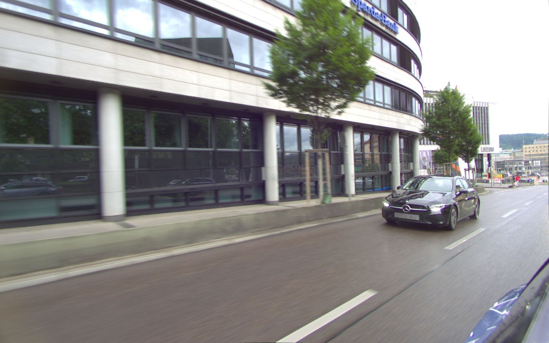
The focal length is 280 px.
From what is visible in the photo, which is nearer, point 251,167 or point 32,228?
point 32,228

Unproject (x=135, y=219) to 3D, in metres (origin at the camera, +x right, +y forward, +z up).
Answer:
(-4.71, 9.90, -1.72)

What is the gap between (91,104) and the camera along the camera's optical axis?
32.9 ft

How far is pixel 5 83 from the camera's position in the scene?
838 cm

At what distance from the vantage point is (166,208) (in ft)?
38.3

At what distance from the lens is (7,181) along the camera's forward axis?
27.9 ft

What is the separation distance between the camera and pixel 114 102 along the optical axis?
9738 millimetres

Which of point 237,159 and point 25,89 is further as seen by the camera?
point 237,159

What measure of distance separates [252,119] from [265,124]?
80 centimetres

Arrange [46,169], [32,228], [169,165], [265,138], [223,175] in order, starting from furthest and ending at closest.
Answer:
[265,138] → [223,175] → [169,165] → [46,169] → [32,228]

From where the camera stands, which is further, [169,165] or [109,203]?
[169,165]

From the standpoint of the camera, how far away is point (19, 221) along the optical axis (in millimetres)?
8682

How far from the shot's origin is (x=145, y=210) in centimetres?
1114

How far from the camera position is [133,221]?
371 inches

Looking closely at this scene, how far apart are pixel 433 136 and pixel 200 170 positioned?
16639 mm

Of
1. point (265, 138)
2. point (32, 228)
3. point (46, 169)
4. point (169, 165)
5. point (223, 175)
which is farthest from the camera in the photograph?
point (265, 138)

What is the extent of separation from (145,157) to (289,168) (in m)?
8.23

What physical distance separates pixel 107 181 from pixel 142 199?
2004mm

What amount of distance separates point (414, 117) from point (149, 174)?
77.6 feet

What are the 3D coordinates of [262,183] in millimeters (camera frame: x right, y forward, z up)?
(-409, 14915, -779)

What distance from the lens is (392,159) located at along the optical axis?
25567 mm

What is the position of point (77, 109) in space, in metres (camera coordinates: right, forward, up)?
(-8.63, 12.68, 2.50)

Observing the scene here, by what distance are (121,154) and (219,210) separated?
432cm
